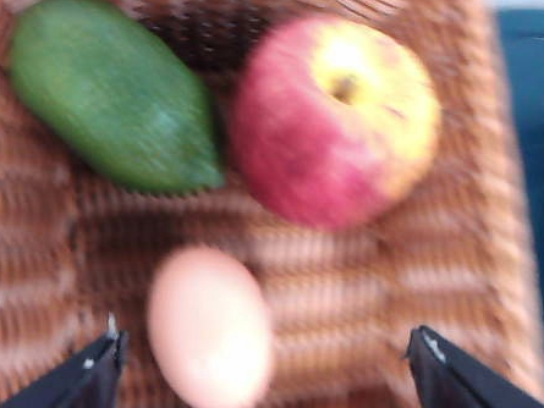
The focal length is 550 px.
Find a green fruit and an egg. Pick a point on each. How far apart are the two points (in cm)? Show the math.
Green fruit: at (93, 72), depth ≈ 18.0 cm
Egg: at (207, 315), depth ≈ 19.0 cm
Difference in the image plane ≈ 8.8 cm
Depth difference = 19.0 − 18.0 = 1.0 cm
Straight-line distance = √(difference in the image plane² + depth difference²) = √(8.8² + 1.0²) = 8.9 cm
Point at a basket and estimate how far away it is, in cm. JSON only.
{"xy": [33, 248], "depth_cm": 20.4}
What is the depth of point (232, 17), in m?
0.224
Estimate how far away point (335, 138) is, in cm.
17.3
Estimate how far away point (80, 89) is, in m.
0.180
